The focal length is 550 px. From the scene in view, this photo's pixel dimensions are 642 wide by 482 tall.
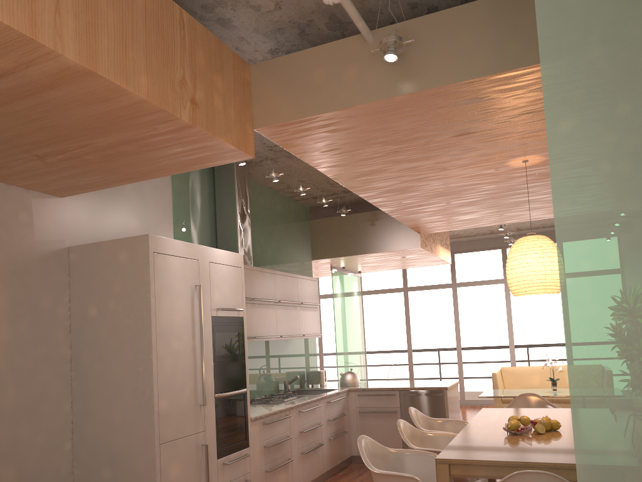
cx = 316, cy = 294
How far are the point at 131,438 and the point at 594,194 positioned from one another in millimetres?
3120

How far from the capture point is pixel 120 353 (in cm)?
371

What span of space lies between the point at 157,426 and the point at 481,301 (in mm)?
8723

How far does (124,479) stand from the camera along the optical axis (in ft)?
11.9

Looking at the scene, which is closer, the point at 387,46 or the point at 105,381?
the point at 387,46

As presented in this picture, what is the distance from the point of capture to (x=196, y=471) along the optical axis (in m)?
3.91

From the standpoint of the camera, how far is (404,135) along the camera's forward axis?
3540 millimetres

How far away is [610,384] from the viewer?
156cm

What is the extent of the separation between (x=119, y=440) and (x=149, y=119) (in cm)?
214

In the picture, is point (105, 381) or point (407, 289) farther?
point (407, 289)

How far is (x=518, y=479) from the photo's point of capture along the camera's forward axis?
266cm

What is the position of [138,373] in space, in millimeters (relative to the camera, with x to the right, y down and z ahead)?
(-1175, 514, 3636)

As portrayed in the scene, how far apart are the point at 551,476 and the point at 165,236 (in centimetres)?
366

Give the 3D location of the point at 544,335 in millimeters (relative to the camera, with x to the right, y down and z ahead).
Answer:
(4363, 779, 10612)

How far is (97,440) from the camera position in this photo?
12.3 ft

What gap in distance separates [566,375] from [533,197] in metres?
4.92

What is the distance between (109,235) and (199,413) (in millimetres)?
1556

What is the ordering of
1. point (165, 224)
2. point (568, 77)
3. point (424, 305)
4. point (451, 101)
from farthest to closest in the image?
point (424, 305)
point (165, 224)
point (451, 101)
point (568, 77)

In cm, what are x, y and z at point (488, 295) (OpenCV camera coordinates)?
(342, 1, 1107)

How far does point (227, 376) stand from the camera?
4.36 metres

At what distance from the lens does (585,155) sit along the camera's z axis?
161 centimetres

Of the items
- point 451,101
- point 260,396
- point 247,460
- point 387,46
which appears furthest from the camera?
point 260,396

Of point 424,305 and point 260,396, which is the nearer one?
point 260,396
